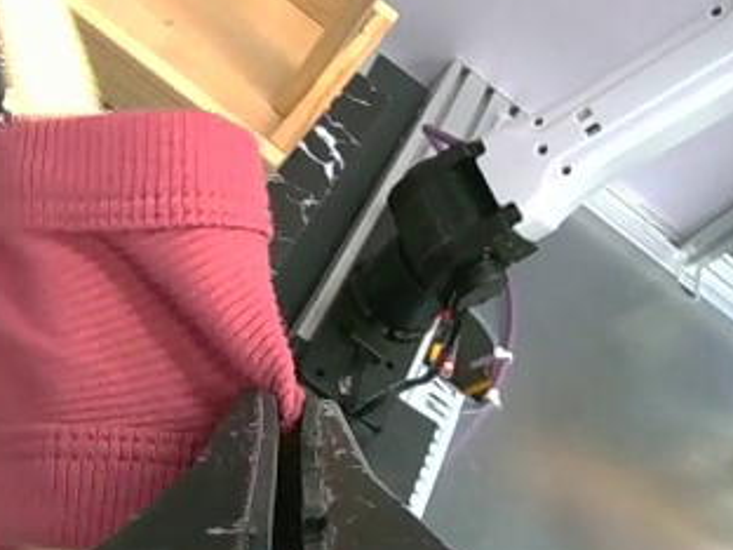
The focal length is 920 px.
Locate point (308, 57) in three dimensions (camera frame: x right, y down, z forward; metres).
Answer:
(-0.044, -0.162, 0.686)

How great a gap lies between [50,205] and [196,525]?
7.0 cm

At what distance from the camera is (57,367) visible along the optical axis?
0.141 m

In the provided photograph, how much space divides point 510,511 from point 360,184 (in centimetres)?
27.3

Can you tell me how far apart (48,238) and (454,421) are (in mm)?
531

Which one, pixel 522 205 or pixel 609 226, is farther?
pixel 609 226

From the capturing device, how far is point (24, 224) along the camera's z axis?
5.51 inches

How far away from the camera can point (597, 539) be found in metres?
0.662

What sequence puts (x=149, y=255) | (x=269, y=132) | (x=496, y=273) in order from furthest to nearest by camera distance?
(x=269, y=132), (x=496, y=273), (x=149, y=255)

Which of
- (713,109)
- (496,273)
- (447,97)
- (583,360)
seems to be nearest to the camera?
(713,109)

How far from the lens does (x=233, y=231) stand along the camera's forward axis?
146mm

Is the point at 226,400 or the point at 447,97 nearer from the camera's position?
the point at 226,400

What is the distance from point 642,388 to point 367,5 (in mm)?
386

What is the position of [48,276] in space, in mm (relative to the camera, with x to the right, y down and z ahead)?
(-50, 0, 139)

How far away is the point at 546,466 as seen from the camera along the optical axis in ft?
2.209

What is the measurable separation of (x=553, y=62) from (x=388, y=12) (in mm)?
175

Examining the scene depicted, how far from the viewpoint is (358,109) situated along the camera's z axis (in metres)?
0.776

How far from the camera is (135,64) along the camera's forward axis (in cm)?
60.6

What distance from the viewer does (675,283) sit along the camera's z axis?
875mm

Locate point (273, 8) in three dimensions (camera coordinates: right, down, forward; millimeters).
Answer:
(-79, -225, 773)

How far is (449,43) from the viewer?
874 millimetres

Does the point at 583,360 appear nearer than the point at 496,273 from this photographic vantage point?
No

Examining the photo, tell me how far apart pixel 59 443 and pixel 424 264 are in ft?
1.414
